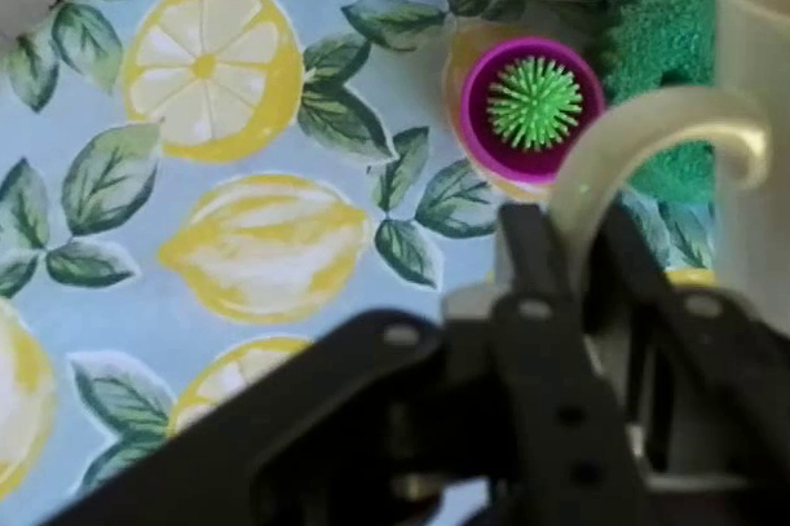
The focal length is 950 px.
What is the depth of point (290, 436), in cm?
10.0
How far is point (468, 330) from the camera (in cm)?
13.2
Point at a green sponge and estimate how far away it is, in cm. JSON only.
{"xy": [656, 45], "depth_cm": 38.6}
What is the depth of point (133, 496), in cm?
9.1
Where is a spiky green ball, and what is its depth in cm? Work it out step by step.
Position in the image: (534, 97)
Edge pixels: (488, 104), (582, 104)
Size in pixels = 582 - 488 = 94 px
Real size ~ 3.8 cm
Depth = focal length * real size / size in pixels = 950 * 3.8 / 94 = 38.4 cm
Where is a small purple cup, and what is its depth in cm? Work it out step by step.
Position in the image: (517, 166)
Edge pixels: (482, 164), (568, 46)
Size in pixels = sqrt((568 - 482)**2 + (164 - 46)**2) = 146 px
Real size ~ 6.1 cm
Depth = focal length * real size / size in pixels = 950 * 6.1 / 146 = 39.7 cm
